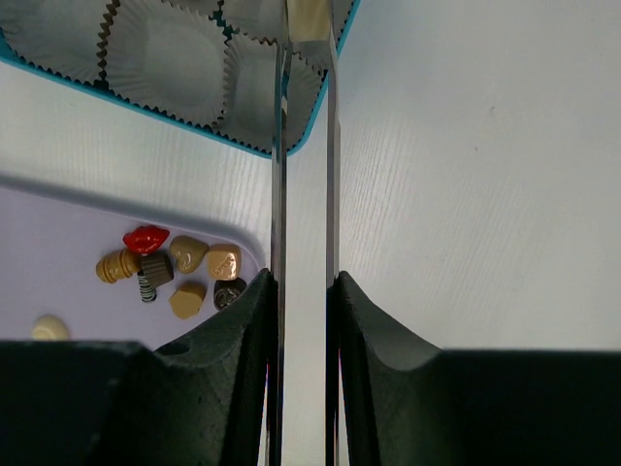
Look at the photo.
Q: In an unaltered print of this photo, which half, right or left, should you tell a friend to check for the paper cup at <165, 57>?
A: Left.
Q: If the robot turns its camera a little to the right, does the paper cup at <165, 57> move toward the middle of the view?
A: No.
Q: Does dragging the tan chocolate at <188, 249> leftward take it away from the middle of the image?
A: Yes.
